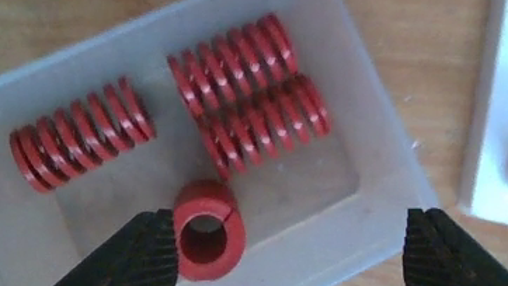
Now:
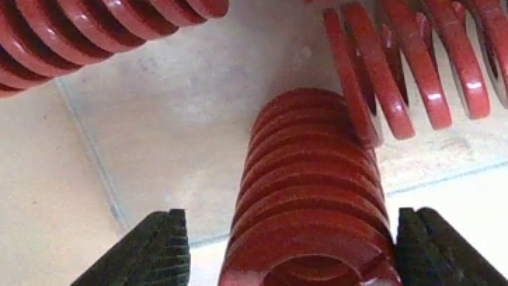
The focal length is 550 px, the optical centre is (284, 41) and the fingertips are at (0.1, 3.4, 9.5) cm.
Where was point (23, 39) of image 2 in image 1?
[64, 155]
